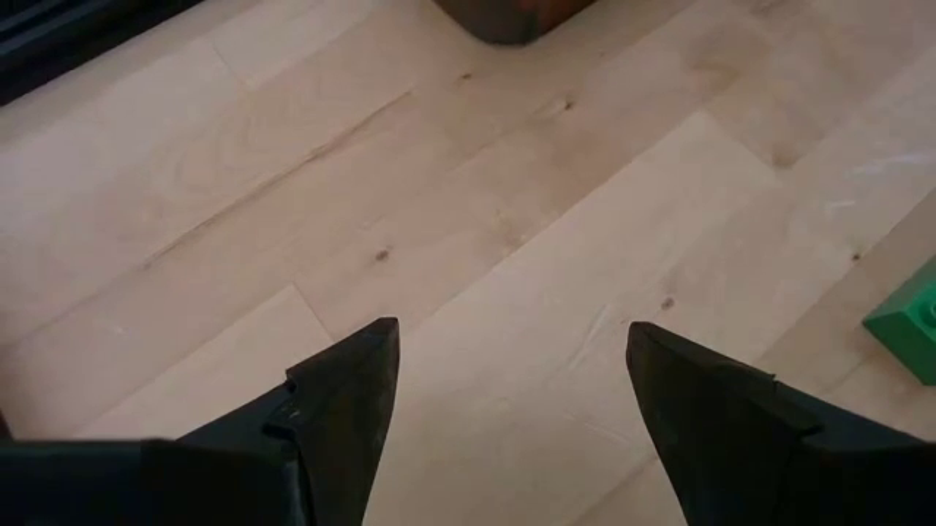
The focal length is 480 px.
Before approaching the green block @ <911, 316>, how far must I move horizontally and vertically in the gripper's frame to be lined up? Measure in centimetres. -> Go 15.2 cm right and 2.0 cm down.
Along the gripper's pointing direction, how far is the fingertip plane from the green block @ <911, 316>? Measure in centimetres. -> 6.1 cm more.
